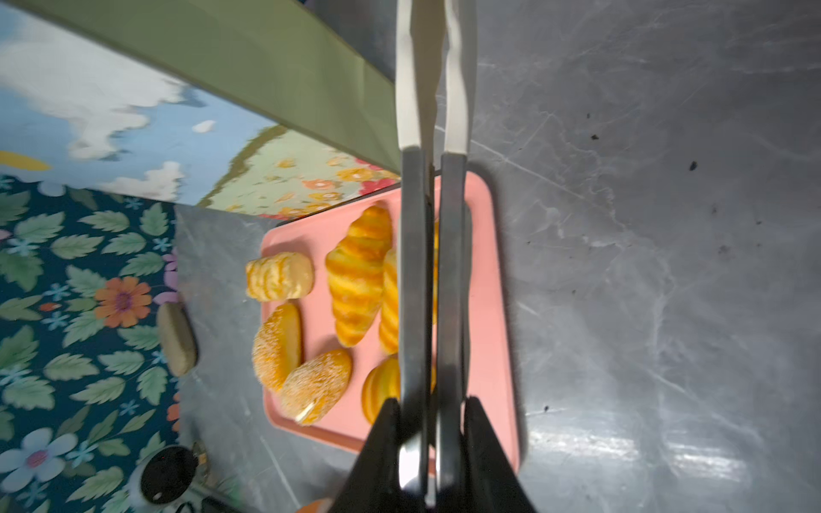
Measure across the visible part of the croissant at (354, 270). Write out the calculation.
Real span ≈ 14.7 cm
Opposite edges: (342, 345), (365, 210)
Span in the image = sqrt((365 - 342)^2 + (345 - 210)^2) = 137 px
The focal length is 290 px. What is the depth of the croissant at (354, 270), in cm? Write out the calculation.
Distance = focal length * real span / span in the image = 290 * 14.7 / 137 = 31.1 cm
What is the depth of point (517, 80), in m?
0.264
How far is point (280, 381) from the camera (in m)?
0.368
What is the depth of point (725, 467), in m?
0.181
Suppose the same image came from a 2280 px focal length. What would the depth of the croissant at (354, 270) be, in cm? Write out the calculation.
Distance = focal length * real span / span in the image = 2280 * 14.7 / 137 = 244.6 cm
